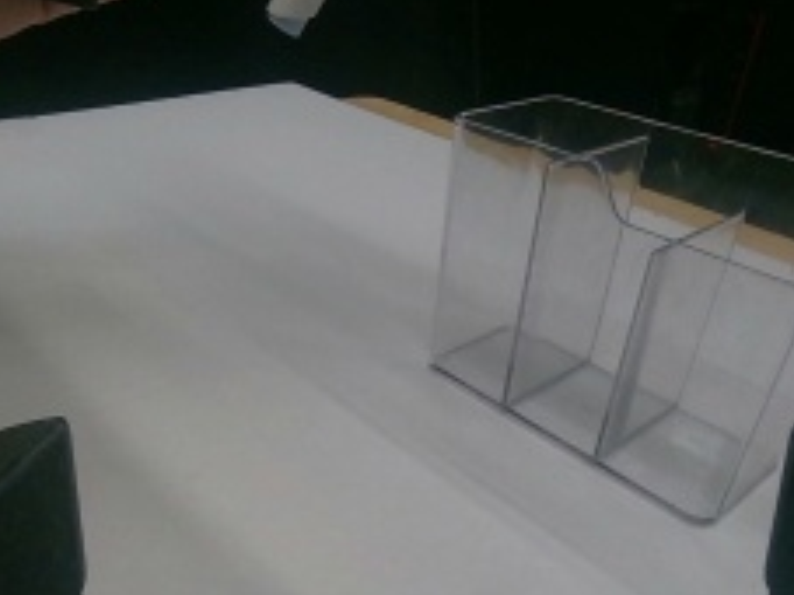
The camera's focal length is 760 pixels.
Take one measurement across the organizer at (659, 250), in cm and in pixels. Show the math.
Actual size: about 11.0 cm
Edges: (548, 433), (693, 134)
Size in pixels = sqrt((693 - 548)^2 + (433 - 134)^2) = 332 px
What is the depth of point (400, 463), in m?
0.261
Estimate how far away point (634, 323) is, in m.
0.227
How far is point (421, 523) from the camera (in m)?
0.238
